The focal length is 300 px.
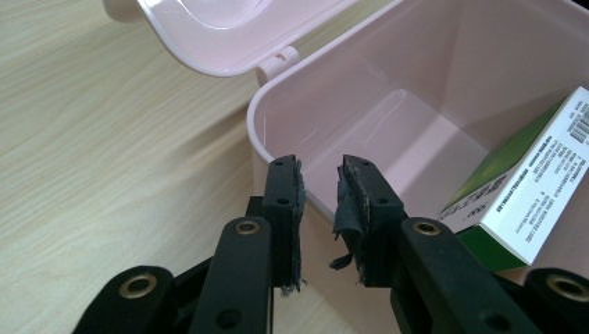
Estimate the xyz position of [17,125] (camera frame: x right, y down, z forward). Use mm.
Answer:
(-224, -33, 242)

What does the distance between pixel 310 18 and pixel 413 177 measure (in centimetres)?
15.6

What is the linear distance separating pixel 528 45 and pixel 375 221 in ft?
0.726

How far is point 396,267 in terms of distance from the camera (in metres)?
0.077

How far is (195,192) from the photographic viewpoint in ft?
0.767

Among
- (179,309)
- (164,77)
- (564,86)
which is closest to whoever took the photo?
(179,309)

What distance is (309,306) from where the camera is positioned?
20.7cm

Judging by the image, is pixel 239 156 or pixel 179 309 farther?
pixel 239 156

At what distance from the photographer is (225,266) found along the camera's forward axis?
0.059 m

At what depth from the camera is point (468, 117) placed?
0.914 ft

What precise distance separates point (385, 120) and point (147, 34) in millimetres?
252

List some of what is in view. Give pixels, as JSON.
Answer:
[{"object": "box", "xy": [257, 118]}]

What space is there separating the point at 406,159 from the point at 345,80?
0.116 meters

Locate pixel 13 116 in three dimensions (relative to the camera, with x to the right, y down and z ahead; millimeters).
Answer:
(-230, -42, 245)

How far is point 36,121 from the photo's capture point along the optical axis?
245mm

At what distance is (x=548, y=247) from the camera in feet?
0.544

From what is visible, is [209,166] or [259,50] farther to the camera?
[209,166]

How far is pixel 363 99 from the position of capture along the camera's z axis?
0.856ft
